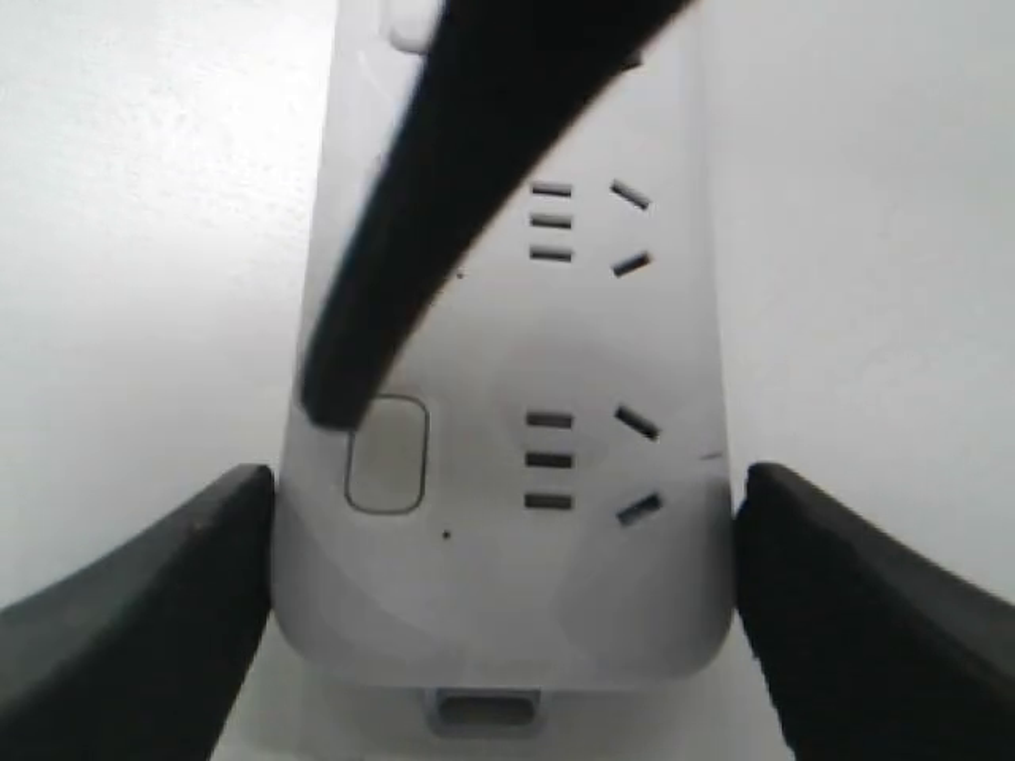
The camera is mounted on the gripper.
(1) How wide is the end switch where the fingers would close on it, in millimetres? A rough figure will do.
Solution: Approximately 11 mm
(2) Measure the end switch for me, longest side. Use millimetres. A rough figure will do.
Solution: Approximately 17 mm
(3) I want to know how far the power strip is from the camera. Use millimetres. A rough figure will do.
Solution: Approximately 111 mm
